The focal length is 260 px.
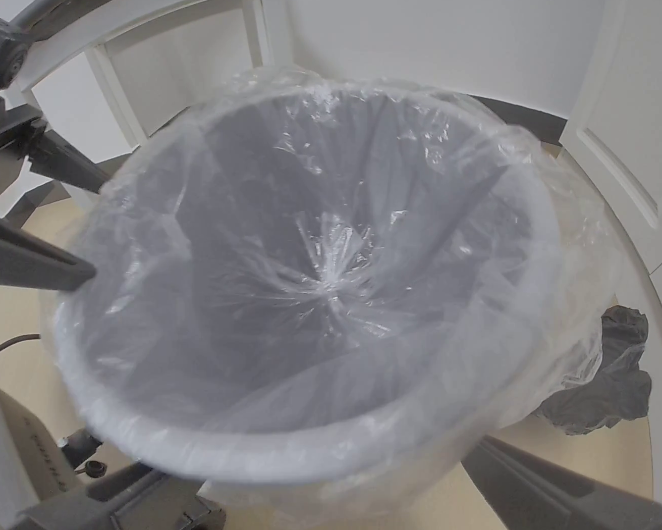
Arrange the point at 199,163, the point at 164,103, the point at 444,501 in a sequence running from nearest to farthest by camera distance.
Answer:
the point at 199,163 → the point at 444,501 → the point at 164,103

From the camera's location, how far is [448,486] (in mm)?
189

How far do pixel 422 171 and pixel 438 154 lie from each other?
0.062 ft

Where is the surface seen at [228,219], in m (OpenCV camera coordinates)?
(-0.075, -0.035, 0.187)

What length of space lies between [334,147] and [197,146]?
98 millimetres

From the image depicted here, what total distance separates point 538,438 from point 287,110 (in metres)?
0.406

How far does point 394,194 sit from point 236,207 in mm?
121

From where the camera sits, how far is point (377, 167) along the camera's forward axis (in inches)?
7.84

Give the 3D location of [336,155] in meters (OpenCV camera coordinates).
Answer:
(0.004, -0.085, 0.200)

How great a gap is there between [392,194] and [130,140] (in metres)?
0.734

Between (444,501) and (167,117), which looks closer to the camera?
(444,501)

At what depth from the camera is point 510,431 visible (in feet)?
0.706

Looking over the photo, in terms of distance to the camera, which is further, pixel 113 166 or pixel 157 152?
pixel 113 166

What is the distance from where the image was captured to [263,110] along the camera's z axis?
17.5 centimetres

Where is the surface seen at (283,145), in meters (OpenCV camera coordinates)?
(-0.036, -0.091, 0.191)

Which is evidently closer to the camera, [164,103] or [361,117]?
[361,117]

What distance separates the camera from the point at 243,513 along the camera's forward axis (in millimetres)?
185

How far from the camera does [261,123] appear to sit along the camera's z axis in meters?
0.177

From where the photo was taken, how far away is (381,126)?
0.596ft

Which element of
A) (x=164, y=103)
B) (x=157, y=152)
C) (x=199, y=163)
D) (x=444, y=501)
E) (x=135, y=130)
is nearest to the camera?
(x=157, y=152)

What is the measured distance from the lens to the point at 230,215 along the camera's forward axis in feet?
0.616

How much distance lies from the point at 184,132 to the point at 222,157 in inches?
1.23

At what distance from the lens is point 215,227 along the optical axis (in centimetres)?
17.8
